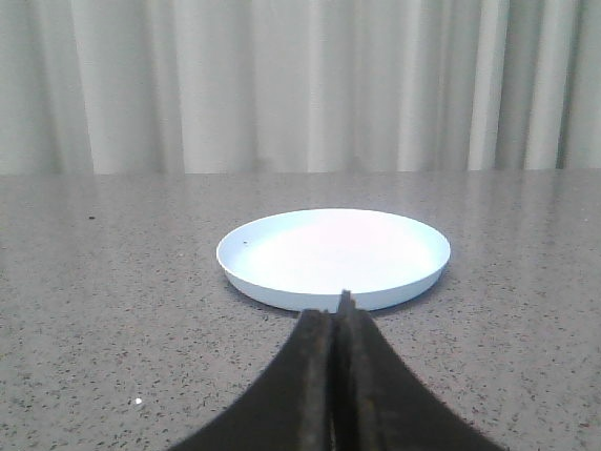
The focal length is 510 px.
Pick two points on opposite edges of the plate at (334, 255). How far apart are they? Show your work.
Actual size ≈ 17.4 cm
Opposite edges: (219, 263), (450, 257)
Size in pixels = √((450 - 219)² + (263 - 257)²) = 231 px
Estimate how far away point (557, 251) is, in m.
0.450
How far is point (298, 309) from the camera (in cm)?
34.0
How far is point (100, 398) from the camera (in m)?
0.263
